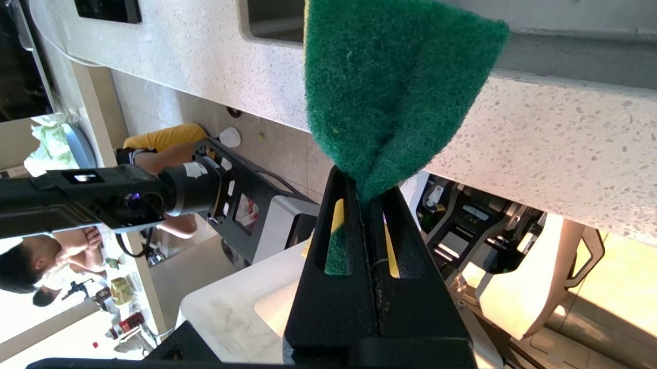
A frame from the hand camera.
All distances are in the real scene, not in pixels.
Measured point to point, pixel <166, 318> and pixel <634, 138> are 69.9 in apart.
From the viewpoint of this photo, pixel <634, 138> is 9.3 in away.
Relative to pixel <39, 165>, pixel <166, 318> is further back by 12.2 in.
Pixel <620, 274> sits 40.3 in from the camera.
